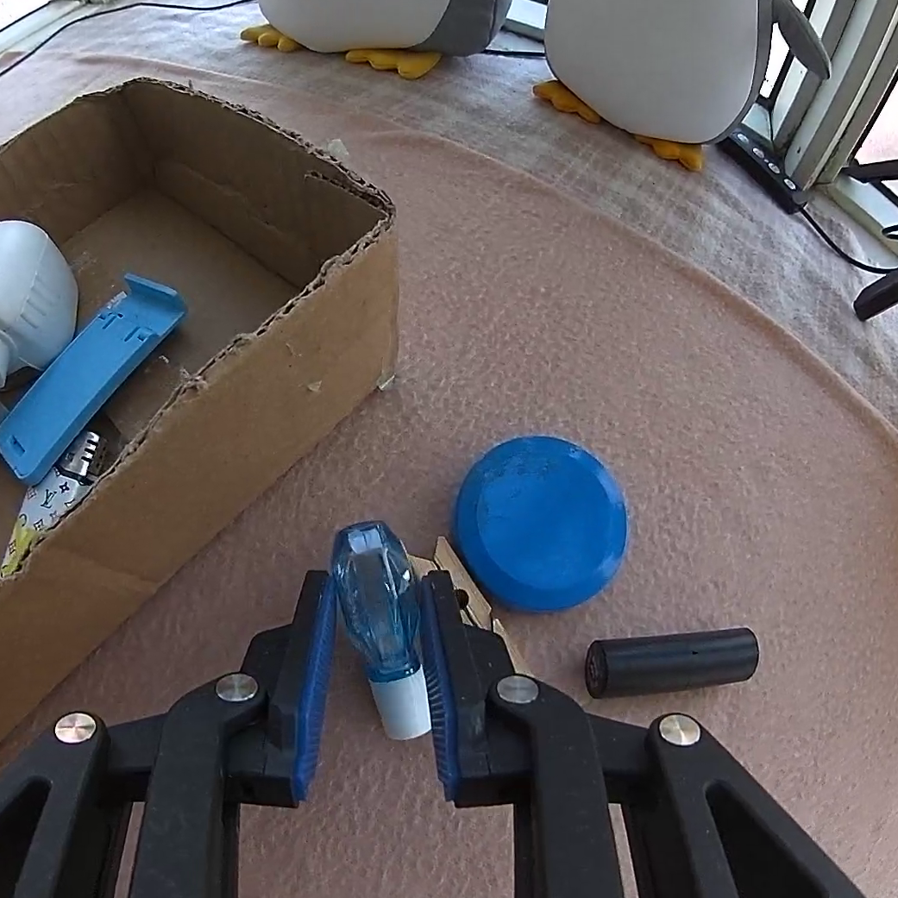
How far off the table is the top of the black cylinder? 1.5 centimeters
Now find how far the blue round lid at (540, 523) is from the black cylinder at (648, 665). 4.9 centimeters
